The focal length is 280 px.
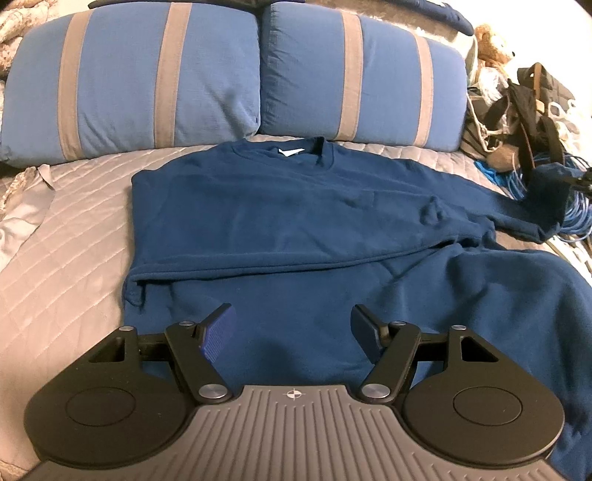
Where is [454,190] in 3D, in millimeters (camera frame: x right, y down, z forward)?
(312, -111, 463)

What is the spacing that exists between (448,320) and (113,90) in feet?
2.00

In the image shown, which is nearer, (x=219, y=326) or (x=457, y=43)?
(x=219, y=326)

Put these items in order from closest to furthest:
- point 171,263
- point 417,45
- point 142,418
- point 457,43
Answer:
point 142,418 < point 171,263 < point 417,45 < point 457,43

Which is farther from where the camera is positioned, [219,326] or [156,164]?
[156,164]

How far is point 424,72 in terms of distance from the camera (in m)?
0.54

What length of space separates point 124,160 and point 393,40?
2.150 feet

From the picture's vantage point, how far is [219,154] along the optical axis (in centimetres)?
44.1

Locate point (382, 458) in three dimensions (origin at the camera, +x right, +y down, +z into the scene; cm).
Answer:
(1.7, 4.0, 3.9)

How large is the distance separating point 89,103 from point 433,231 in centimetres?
60.4

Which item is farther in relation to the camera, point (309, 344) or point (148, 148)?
point (148, 148)

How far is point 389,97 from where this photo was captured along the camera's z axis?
0.55m

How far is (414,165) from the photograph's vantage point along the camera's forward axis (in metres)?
0.51

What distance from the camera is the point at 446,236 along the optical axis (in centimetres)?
31.2

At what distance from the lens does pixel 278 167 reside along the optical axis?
0.43 meters

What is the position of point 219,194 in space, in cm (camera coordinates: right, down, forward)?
(-9.5, -6.8, 34.3)

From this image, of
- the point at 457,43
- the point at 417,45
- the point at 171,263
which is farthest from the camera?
the point at 457,43

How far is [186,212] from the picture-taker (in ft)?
1.01

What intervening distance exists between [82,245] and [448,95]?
856 millimetres

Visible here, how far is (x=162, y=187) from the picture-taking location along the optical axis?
1.119ft

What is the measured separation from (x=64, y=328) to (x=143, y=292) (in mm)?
97

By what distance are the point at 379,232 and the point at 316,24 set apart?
0.48 m

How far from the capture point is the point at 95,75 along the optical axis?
0.33m
